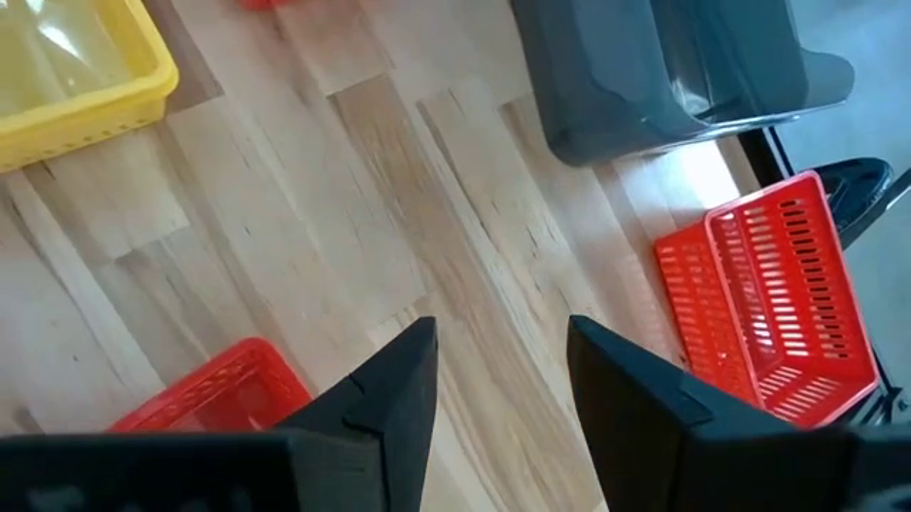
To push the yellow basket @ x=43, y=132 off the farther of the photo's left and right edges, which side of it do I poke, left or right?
left
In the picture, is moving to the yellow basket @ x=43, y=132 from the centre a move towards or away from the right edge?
away from
